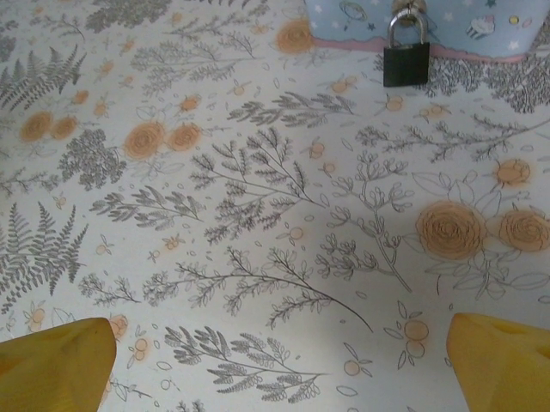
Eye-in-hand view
In the wrist camera image, what side-to-side and up-down translation aligns the tool tip with the padlock seen at x=406, y=56?
1) right by 9.5 cm and up by 6.8 cm
2) right by 9.5 cm and down by 6.8 cm
3) left by 9.5 cm and down by 6.8 cm
4) left by 9.5 cm and up by 6.8 cm
Answer:
1
Depth to the padlock seen at x=406, y=56, please.
1) 24.3 cm
2) 48.8 cm
Answer:
1
how far should the hand go to the side and up or down to be in front of the pale blue tin seen at x=344, y=16
1) right by 5.3 cm and down by 9.6 cm
2) left by 5.3 cm and up by 9.6 cm
3) right by 5.3 cm and up by 9.6 cm
4) left by 5.3 cm and down by 9.6 cm
Answer:
3
how far till the fingertips are even with the pale blue tin seen at x=344, y=16
1) 23.0 cm
2) 15.2 cm
Answer:
1
